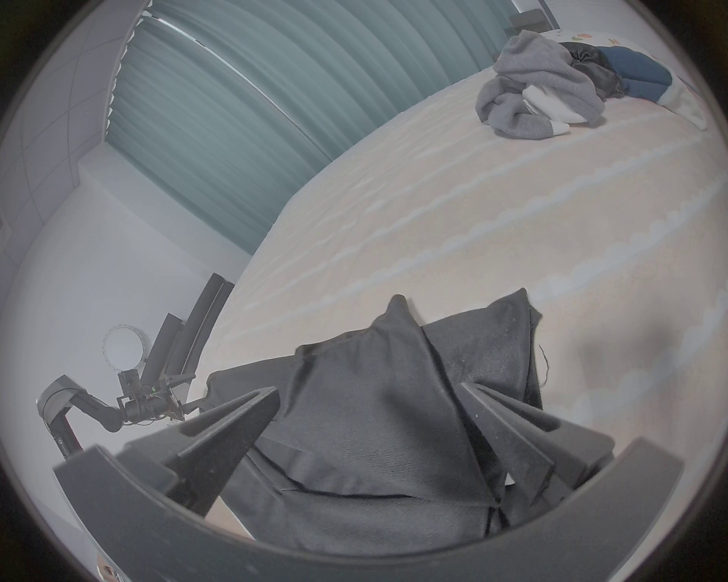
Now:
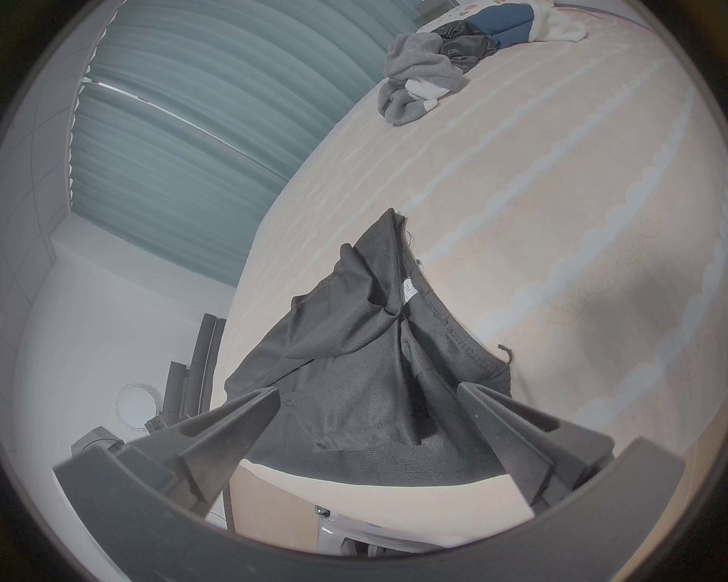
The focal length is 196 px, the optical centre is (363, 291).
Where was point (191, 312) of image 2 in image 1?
[200, 268]
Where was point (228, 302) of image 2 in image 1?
[238, 272]
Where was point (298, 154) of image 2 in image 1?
[350, 135]
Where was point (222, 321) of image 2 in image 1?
[228, 286]
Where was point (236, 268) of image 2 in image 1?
[256, 236]
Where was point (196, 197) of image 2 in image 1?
[233, 154]
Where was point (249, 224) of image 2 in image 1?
[280, 196]
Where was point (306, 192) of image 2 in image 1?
[354, 181]
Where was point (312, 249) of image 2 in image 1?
[350, 272]
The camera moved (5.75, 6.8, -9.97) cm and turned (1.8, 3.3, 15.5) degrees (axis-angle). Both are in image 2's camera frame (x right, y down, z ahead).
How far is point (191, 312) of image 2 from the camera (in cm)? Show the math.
In image 1: (200, 268)
Lens distortion: too large to triangulate
Depth: about 184.4 cm
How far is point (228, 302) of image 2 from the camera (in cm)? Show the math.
In image 1: (238, 272)
Lens distortion: too large to triangulate
Depth: about 222.9 cm
